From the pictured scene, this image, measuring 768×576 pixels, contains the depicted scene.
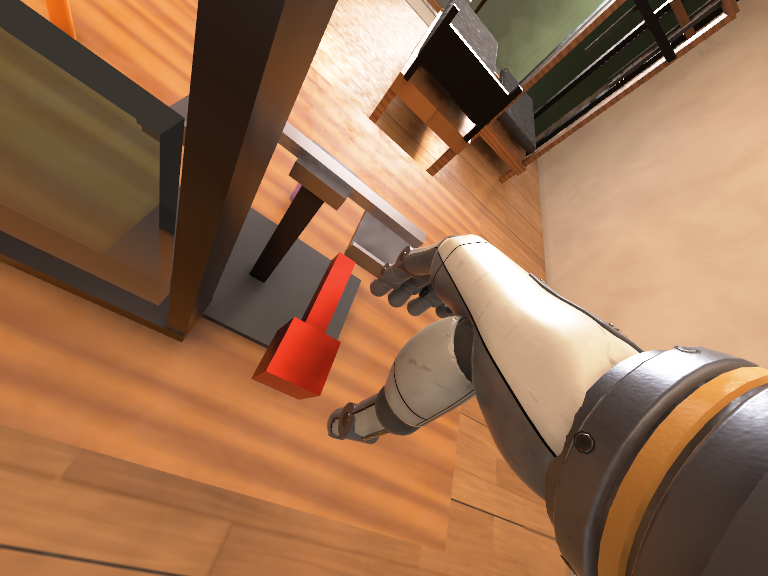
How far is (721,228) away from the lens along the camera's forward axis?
2051 mm

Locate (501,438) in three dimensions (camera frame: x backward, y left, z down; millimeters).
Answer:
(-78, -31, 40)

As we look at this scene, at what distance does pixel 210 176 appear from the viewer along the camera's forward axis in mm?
127

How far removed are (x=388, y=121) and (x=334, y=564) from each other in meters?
2.698

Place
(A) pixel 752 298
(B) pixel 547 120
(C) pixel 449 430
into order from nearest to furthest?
1. (C) pixel 449 430
2. (A) pixel 752 298
3. (B) pixel 547 120

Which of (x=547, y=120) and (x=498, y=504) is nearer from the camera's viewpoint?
(x=498, y=504)

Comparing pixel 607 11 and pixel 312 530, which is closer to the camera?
pixel 312 530

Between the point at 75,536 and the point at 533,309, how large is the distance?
4.114ft

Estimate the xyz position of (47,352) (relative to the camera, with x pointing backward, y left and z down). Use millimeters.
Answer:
(-288, 333, 64)

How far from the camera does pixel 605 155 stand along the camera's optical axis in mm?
3328

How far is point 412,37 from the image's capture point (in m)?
3.289

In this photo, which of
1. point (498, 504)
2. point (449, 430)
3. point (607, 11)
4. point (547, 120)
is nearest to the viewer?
point (449, 430)

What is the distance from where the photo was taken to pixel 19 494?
73.0 cm

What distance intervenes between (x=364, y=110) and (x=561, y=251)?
240.8cm

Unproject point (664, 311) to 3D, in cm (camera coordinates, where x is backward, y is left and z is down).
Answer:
(-205.7, -197.8, 16.6)

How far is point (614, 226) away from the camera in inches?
107.94

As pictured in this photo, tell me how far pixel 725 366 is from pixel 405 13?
15.357ft

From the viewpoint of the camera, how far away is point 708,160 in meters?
2.376

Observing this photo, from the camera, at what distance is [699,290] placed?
1.962m

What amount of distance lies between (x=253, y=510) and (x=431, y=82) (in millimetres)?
2599

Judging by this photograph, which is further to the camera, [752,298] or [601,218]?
[601,218]

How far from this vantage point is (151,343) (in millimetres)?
337

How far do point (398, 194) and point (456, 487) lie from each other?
1505 mm
